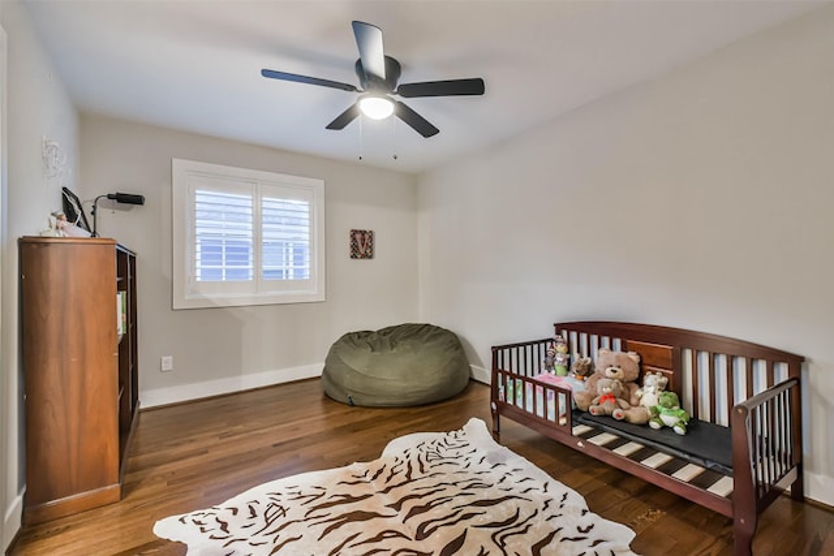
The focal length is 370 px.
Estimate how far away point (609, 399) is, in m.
2.32
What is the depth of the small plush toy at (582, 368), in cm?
271.7
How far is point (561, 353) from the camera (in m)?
2.89
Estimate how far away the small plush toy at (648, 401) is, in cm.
226.3
